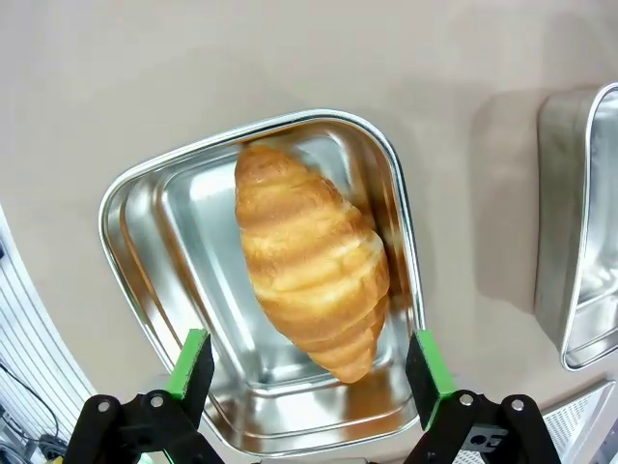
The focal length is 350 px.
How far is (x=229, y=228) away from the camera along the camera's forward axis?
189mm

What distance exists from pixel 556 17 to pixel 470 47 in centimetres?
7.4

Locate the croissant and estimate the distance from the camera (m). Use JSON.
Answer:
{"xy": [309, 262], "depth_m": 0.153}

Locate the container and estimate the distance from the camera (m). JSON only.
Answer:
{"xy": [145, 233], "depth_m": 0.161}

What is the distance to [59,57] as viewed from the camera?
5.89 inches

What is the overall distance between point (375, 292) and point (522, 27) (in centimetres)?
17.6

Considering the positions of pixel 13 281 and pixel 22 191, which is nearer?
pixel 22 191

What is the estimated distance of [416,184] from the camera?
186 mm

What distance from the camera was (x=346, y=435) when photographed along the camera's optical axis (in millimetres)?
191

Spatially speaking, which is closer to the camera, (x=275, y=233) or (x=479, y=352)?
(x=275, y=233)

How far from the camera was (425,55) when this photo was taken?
0.522ft

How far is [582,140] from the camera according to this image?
124mm

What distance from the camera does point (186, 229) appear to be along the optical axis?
18.7 centimetres

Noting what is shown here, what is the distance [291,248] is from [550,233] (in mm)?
158

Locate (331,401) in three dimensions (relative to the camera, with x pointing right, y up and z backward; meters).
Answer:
(0.015, -0.108, -0.214)

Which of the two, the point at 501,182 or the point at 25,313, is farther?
the point at 25,313

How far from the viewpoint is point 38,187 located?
17.9 centimetres

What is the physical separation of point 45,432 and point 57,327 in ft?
1.819

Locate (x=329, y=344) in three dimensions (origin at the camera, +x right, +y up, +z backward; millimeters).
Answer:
(10, -54, -172)
